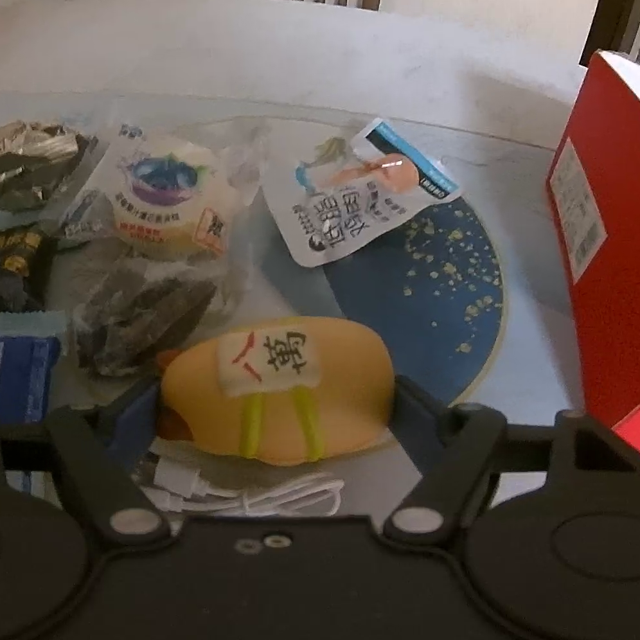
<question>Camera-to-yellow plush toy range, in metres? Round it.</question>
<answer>0.11</answer>
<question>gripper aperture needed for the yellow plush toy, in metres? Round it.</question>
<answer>0.04</answer>
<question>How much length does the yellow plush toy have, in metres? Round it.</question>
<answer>0.06</answer>
